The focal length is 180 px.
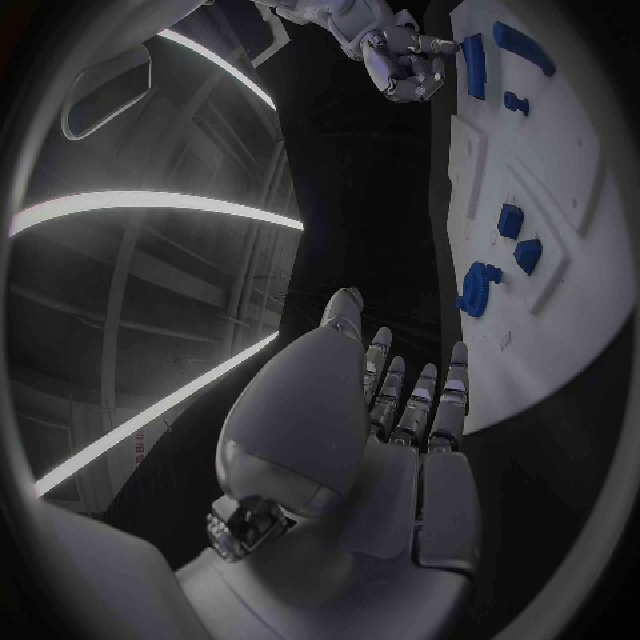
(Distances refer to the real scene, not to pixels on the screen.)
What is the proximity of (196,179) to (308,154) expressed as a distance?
6.000 ft

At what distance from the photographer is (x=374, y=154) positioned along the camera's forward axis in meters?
1.090

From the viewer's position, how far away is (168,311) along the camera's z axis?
73.32 inches

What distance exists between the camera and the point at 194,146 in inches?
66.10

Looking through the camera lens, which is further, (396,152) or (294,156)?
(294,156)

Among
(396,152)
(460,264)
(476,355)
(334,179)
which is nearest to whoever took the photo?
(476,355)

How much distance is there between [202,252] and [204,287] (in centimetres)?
41.1

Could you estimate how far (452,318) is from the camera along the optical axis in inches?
11.96

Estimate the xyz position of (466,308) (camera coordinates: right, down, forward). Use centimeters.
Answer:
(20.7, -1.3, 20.9)

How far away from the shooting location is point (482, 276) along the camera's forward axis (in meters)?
0.164

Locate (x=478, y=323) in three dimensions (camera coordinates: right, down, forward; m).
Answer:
(0.211, 0.004, 0.188)

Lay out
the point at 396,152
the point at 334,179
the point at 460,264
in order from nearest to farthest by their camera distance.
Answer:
1. the point at 460,264
2. the point at 396,152
3. the point at 334,179

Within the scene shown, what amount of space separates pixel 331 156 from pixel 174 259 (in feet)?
7.060

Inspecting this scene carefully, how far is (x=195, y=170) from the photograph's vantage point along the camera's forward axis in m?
1.821

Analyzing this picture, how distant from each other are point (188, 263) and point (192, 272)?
12.3 centimetres

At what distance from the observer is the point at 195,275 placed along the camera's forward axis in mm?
2142

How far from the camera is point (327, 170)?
4.404 feet

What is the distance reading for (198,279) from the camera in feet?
7.139

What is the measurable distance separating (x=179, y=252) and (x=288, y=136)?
181.3 centimetres

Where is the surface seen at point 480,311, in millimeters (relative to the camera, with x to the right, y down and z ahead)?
(201, -9, 174)

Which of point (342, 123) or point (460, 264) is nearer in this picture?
point (460, 264)

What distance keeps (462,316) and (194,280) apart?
9.234 ft
